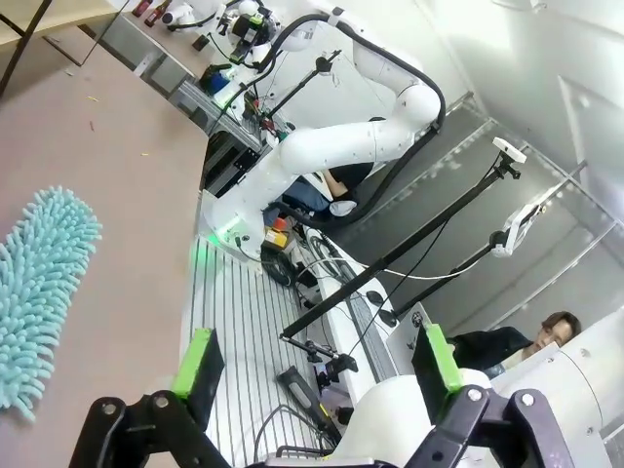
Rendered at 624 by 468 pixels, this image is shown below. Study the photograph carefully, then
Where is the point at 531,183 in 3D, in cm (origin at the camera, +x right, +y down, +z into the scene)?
(193.1, -49.2, 268.2)

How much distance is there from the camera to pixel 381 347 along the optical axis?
3.679 ft

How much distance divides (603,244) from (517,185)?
0.990 metres

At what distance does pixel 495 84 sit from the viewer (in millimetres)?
2790

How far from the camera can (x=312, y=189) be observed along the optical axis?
2.504 metres

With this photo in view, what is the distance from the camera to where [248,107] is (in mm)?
2169

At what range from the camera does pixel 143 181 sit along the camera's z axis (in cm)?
62.1

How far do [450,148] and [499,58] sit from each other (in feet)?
4.097

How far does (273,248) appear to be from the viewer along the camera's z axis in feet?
3.770

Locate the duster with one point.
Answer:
(39, 292)

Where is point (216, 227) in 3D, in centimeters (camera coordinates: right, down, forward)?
(-27.2, -3.4, 98.1)

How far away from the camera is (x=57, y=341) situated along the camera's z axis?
283mm

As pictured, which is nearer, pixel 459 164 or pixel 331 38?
pixel 331 38

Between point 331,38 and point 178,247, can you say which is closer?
point 178,247

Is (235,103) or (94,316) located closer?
(94,316)

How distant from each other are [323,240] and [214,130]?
98.5 cm

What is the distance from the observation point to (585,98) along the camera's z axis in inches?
65.93

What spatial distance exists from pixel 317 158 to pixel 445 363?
80.7 centimetres
